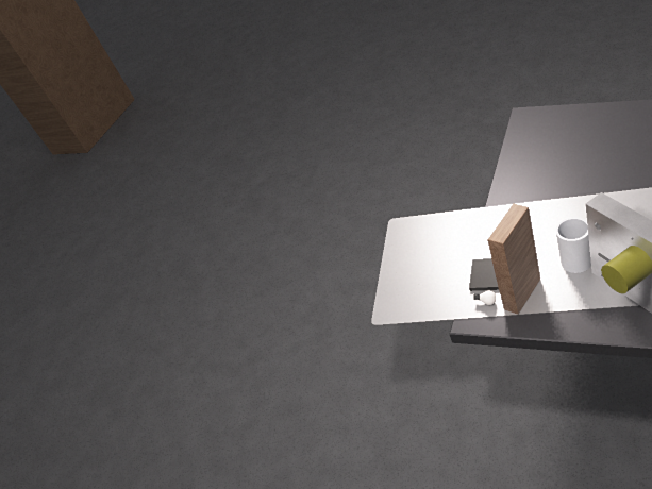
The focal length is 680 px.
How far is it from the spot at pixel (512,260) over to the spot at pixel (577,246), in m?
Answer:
0.13
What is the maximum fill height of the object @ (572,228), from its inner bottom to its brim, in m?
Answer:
0.08
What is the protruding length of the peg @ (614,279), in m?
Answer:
0.05
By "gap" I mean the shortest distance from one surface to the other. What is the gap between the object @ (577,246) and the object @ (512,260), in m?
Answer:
0.04
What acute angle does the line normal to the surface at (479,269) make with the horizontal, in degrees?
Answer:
90
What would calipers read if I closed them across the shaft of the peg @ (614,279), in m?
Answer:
0.05
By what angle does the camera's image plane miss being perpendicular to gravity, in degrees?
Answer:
50
